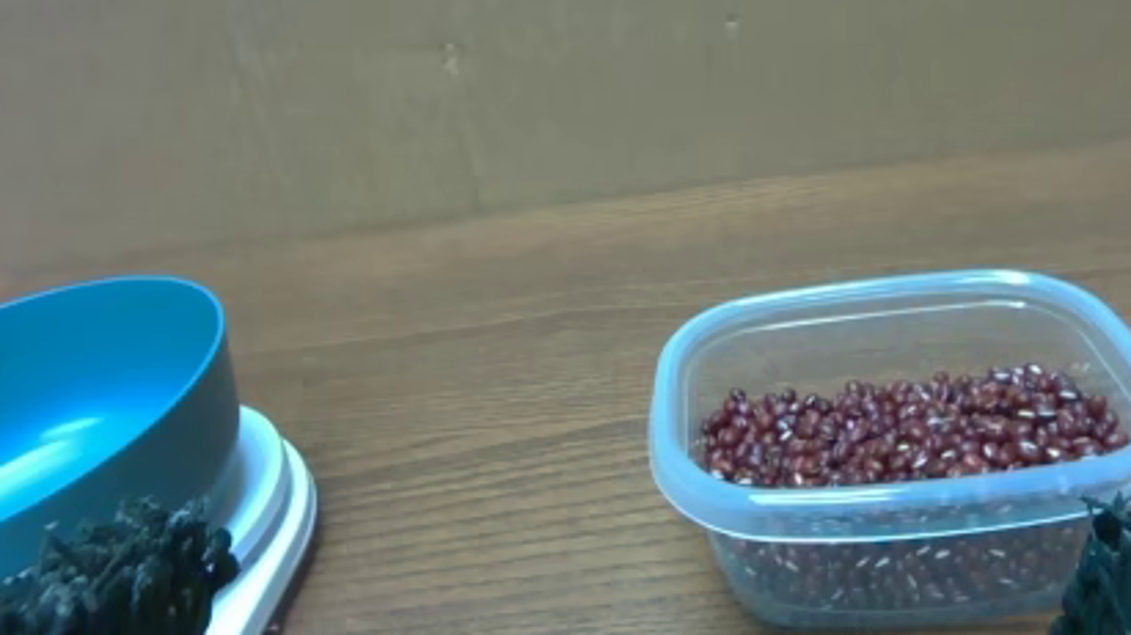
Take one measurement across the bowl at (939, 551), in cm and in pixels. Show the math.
True span ≈ 12.3 cm
Edge pixels: (901, 279), (932, 624)
Apparent span = √((932 - 901)² + (624 - 279)²) = 346 px
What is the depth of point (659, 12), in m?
0.589
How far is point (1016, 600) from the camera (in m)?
0.275
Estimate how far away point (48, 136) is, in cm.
64.5
